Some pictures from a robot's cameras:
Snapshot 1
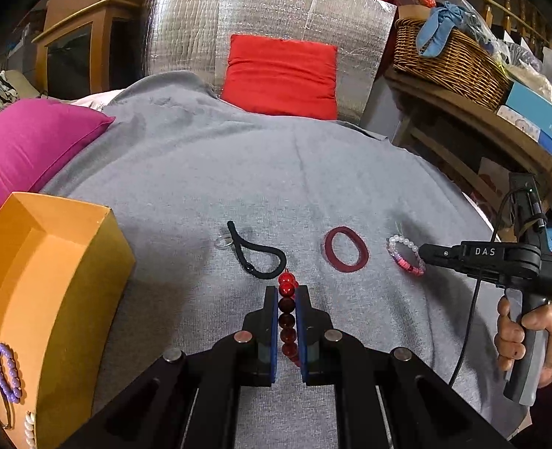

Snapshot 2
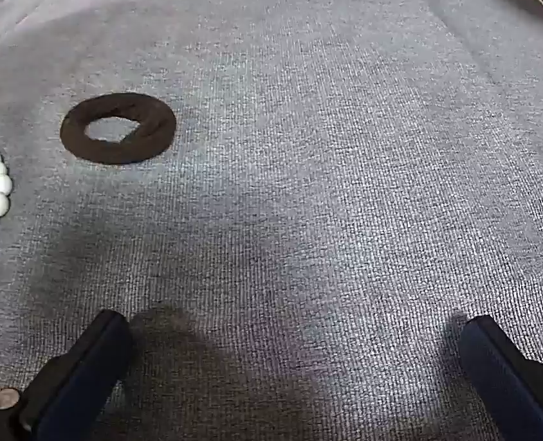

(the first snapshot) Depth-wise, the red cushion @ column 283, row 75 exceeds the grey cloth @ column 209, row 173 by 35.7 cm.
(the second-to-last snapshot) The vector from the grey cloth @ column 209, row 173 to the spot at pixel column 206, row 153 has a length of 6.4 cm.
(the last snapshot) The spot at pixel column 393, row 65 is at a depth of 18.3 cm.
